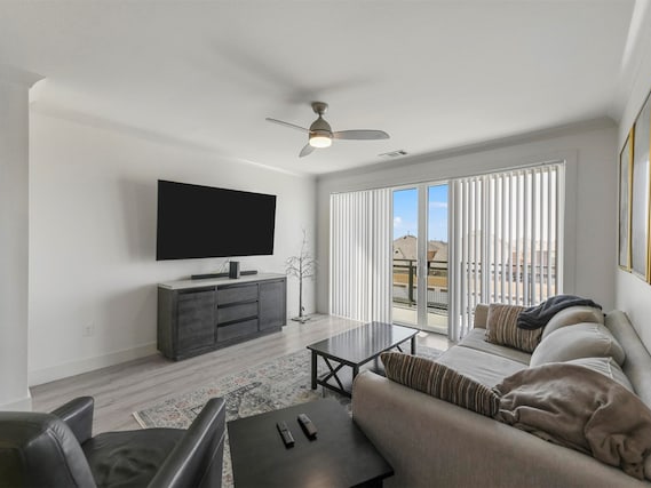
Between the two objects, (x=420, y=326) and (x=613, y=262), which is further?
(x=420, y=326)

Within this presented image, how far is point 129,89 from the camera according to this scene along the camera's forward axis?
245cm

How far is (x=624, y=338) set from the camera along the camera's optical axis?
1747 millimetres

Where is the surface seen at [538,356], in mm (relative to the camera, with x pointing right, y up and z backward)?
(1306, -687, -1854)

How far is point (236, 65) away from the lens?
2095 millimetres

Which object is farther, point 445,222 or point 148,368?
point 445,222

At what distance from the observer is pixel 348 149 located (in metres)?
3.92

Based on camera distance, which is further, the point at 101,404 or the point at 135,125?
the point at 135,125

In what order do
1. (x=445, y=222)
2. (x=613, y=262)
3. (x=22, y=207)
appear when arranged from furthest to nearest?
(x=445, y=222)
(x=613, y=262)
(x=22, y=207)

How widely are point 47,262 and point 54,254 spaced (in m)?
0.09

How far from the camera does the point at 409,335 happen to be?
2983 millimetres

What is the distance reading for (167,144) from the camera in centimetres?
366

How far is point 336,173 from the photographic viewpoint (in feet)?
17.2

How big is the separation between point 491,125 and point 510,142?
596mm

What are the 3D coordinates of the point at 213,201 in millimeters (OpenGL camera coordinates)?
(-1401, 531, -3848)

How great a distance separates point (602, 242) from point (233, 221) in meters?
4.13

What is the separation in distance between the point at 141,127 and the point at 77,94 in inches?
28.5

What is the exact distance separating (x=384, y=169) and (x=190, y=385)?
12.2 ft

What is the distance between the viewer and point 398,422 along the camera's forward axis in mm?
1234

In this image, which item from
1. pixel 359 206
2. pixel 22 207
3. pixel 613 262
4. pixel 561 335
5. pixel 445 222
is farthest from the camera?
pixel 359 206

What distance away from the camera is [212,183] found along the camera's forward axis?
410 centimetres

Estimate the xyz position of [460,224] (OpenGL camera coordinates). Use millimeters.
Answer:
(1747, 252, -3921)

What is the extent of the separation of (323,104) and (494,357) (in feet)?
8.12
